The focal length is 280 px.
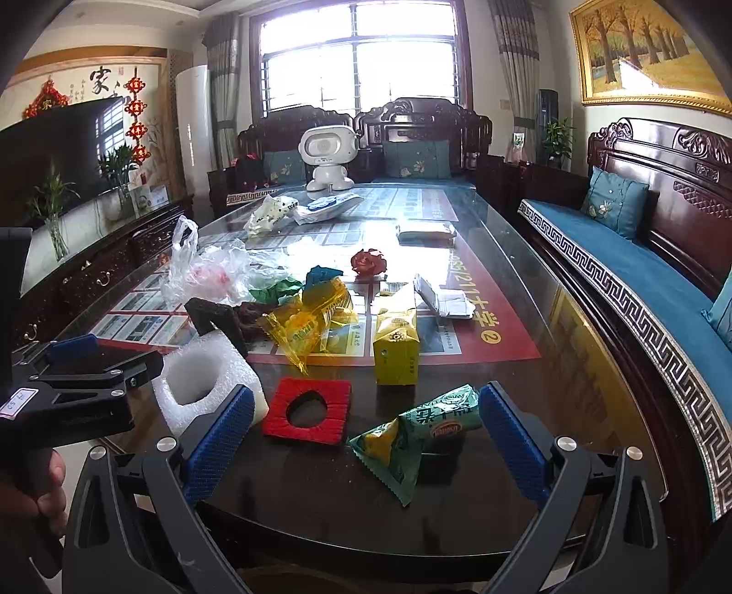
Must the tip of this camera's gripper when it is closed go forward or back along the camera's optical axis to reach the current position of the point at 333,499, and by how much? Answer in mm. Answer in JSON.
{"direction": "forward", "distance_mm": 31}

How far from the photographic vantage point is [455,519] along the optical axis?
0.458 ft

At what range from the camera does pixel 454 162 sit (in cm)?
190.1

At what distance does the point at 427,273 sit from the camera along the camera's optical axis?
1.407 ft

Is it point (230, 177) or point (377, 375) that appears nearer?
point (377, 375)

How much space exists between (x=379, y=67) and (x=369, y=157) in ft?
3.625

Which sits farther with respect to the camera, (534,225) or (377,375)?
(534,225)

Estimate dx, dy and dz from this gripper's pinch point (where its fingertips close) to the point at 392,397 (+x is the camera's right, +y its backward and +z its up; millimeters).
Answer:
(24, -108, -43)

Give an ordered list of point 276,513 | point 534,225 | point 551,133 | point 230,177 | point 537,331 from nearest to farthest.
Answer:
point 276,513, point 537,331, point 534,225, point 551,133, point 230,177

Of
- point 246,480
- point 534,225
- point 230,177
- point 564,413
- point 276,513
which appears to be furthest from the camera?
point 230,177

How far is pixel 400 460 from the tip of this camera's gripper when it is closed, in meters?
0.071

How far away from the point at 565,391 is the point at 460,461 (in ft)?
0.443

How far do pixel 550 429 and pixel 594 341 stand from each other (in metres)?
0.166

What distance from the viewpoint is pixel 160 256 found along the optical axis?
61.5 cm

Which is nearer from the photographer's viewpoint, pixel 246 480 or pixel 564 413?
pixel 246 480

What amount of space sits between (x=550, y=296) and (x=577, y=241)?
2.380 feet

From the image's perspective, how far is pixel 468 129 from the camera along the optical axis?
174.5 centimetres

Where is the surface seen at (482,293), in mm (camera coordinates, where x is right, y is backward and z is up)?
(167, -372, 18)

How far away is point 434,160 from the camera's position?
6.067ft

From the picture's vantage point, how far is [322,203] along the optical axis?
2.366 ft

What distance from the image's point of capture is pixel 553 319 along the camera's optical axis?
31.0 cm

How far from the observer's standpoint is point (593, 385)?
21.2cm

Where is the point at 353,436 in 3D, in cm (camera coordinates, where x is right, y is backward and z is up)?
(-0.9, -20.5, -10.2)

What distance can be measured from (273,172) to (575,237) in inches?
84.79

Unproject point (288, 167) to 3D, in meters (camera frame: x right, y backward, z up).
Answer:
(-0.610, -2.021, 1.132)

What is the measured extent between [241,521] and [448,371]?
0.728 feet

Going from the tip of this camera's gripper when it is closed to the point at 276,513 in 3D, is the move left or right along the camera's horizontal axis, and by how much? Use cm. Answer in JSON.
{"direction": "left", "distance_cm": 6.2}
